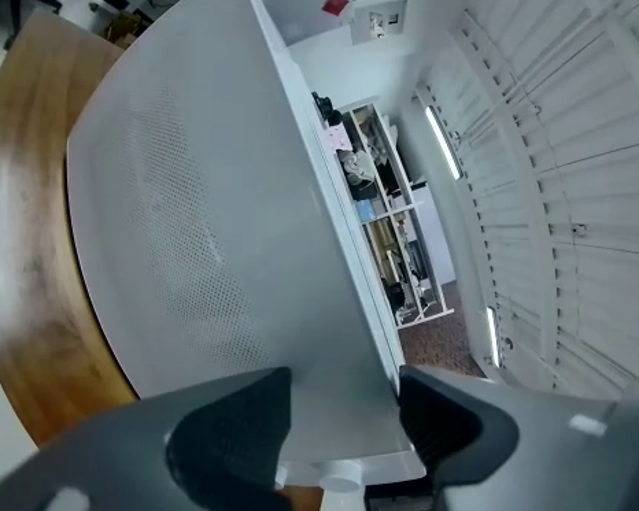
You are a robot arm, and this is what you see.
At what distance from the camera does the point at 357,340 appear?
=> That's 8.1 centimeters.
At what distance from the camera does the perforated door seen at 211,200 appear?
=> That's 8.5 centimeters.
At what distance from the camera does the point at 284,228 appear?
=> That's 8.1 centimeters.
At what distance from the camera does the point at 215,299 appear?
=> That's 9.1 centimeters.
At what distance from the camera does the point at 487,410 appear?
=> That's 3.8 centimeters.
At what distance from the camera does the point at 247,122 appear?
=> That's 7.9 centimeters.
